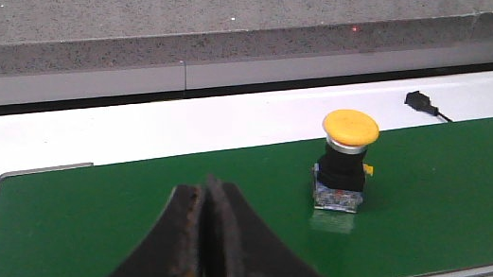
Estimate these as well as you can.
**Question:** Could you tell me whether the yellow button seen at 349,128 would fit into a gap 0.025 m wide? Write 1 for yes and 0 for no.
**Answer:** 0

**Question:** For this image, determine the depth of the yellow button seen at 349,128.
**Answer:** 32.1 cm

